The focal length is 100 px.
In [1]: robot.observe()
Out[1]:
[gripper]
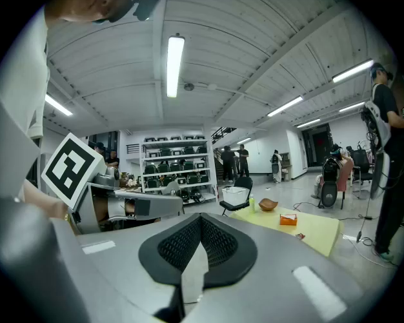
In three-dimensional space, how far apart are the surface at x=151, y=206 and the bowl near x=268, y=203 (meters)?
I'd say 1.34 meters.

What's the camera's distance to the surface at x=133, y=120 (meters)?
The surface at x=133, y=120 sits about 2.73 meters away.

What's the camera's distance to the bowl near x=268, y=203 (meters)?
That's 1.01 meters.

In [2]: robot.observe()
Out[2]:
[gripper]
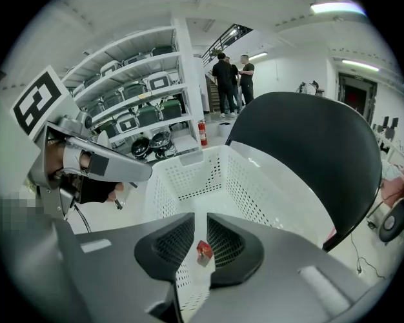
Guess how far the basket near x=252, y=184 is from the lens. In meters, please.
I'd estimate 0.23 meters.

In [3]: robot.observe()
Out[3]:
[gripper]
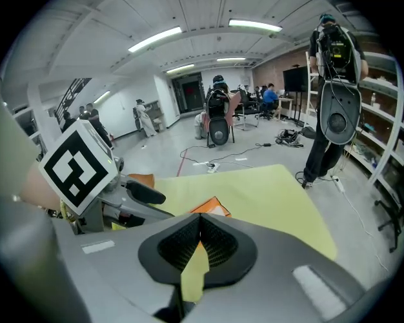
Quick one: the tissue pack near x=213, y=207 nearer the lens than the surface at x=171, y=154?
yes

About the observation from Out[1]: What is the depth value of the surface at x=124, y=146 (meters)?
About 6.85 meters from the camera.

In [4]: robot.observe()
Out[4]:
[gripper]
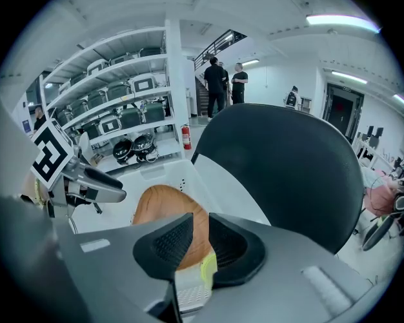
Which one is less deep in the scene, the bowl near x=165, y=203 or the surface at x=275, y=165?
The surface at x=275, y=165, it seems.

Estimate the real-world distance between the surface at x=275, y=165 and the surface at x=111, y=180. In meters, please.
About 0.34 meters.

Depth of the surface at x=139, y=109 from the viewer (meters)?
The camera is 1.10 meters from the surface at x=139, y=109.

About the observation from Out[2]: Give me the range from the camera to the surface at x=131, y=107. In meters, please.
Close to 1.31 meters.

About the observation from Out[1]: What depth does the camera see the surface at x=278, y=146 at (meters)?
It's roughly 4.17 meters from the lens.

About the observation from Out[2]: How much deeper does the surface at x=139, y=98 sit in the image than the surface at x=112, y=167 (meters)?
0.86 meters, approximately.

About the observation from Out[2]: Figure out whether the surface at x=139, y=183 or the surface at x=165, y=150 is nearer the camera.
That's the surface at x=139, y=183.

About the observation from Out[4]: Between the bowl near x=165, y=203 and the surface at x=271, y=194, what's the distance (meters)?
approx 0.28 meters

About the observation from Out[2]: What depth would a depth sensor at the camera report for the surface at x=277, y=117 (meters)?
Maybe 0.21 meters.

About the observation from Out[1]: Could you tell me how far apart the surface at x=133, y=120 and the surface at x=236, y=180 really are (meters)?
Approximately 3.52 meters.

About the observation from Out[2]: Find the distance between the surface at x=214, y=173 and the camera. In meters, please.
It's 0.37 meters away.

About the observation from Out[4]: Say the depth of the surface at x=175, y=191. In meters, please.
Approximately 0.28 meters.

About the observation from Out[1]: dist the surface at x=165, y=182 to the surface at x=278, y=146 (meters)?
Around 5.26 meters, point to point.

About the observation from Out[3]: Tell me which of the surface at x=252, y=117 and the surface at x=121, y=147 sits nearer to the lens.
The surface at x=121, y=147 is nearer the lens.

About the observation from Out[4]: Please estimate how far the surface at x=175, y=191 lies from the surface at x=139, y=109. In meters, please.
Roughly 1.38 meters in a straight line.

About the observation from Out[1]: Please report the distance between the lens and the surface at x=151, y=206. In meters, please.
It's 0.11 meters away.

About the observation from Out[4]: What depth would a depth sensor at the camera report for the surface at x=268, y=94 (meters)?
About 3.01 meters from the camera.

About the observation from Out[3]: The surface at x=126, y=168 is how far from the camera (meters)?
The depth is 1.74 meters.

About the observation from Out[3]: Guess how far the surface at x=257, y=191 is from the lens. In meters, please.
The camera is 0.36 meters from the surface at x=257, y=191.

